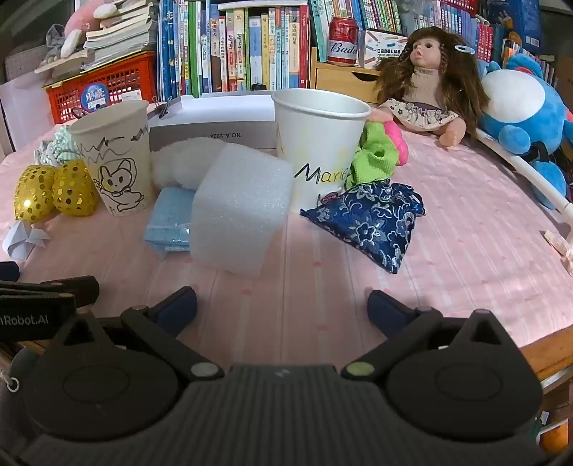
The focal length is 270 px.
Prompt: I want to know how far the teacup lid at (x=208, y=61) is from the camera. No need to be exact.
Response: I'd need a view that shows the teacup lid, and this one doesn't.

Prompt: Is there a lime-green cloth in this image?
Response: Yes.

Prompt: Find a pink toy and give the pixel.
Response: (x=395, y=138)

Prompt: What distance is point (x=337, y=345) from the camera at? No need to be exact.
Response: 5 inches.

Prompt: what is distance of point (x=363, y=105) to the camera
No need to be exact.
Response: 7 inches.

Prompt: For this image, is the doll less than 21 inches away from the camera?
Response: Yes.

